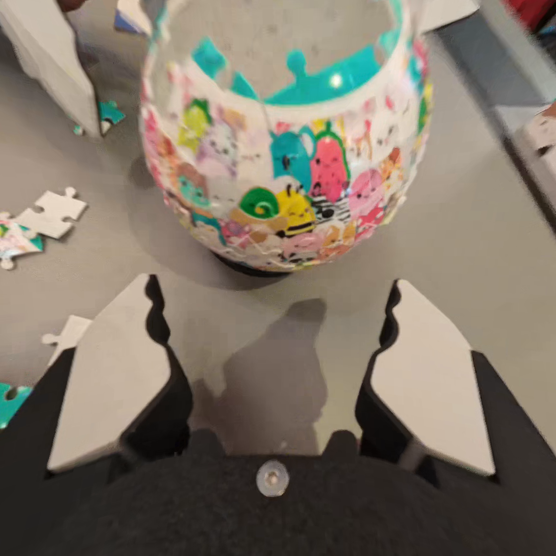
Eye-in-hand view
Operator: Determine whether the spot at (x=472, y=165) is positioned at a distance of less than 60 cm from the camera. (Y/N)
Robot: Y.
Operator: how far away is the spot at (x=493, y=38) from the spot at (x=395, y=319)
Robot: 51.3 cm.
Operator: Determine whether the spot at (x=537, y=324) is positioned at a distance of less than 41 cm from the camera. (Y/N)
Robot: Y.
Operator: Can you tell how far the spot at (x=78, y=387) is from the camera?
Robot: 6.7 cm.
